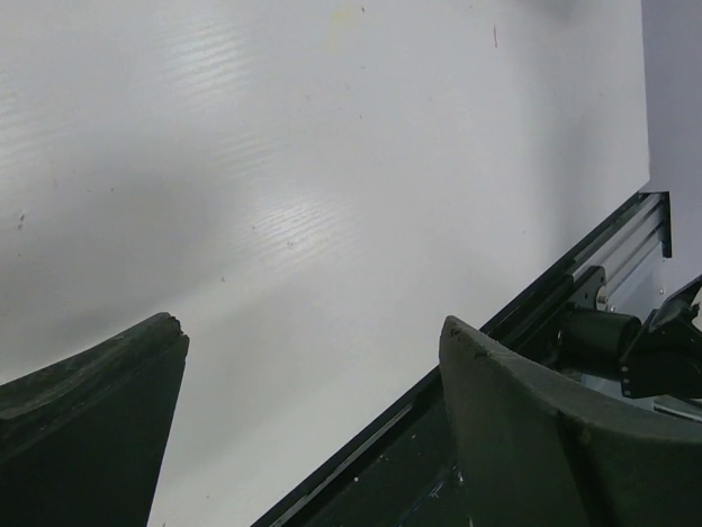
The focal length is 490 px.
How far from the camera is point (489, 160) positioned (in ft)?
1.276

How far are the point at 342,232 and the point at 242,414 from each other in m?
0.118

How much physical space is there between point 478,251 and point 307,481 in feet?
0.701

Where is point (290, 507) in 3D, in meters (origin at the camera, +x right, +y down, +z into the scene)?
(-0.036, 0.145, 0.286)

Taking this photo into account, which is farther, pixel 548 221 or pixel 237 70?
pixel 548 221

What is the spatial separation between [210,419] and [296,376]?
0.180 feet

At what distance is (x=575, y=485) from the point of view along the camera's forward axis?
66 mm

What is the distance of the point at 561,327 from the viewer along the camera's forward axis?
18.59 inches

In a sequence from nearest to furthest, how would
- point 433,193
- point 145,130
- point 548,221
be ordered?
point 145,130 → point 433,193 → point 548,221

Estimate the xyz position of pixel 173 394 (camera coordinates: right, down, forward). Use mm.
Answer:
(-50, 37, 135)

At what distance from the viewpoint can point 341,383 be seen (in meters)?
0.303

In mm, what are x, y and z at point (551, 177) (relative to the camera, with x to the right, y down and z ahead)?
(184, -79, 459)

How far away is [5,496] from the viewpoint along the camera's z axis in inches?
2.56

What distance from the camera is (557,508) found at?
7.2cm

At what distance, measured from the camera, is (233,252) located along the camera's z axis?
0.801 feet

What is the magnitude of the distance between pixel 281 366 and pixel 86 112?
15.8 cm

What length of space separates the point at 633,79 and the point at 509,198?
292mm

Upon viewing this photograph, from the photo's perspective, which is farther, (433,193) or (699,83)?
(699,83)

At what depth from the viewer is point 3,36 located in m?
0.172

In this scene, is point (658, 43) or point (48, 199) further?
point (658, 43)

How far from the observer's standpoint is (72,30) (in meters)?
0.187

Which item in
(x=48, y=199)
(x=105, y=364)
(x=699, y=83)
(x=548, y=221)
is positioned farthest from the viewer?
(x=699, y=83)

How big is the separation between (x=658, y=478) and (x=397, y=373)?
29.2 centimetres
